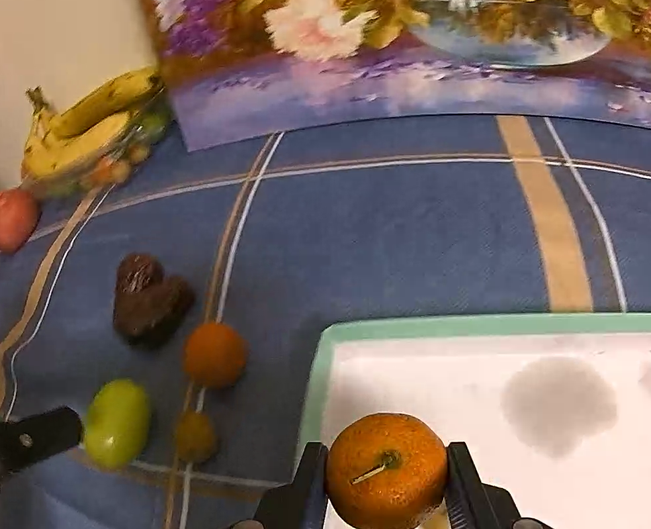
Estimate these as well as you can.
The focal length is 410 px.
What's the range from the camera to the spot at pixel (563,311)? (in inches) 7.4 in.
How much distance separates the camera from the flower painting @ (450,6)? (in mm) 267 mm.
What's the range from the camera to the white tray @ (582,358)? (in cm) 16.9 cm.
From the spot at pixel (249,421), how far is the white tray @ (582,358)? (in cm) 17.5 cm.
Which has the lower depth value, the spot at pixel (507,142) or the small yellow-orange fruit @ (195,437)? The small yellow-orange fruit @ (195,437).
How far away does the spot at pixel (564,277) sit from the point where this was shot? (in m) 0.197 m.
